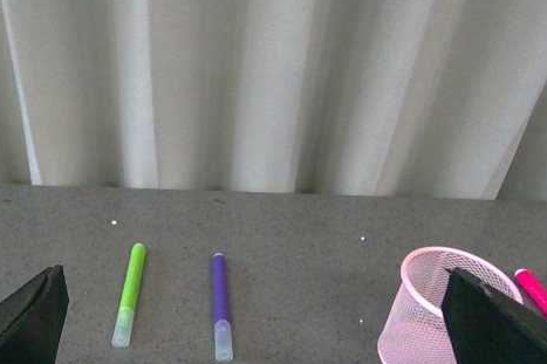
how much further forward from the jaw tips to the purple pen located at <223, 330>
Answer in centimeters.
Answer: 22.9
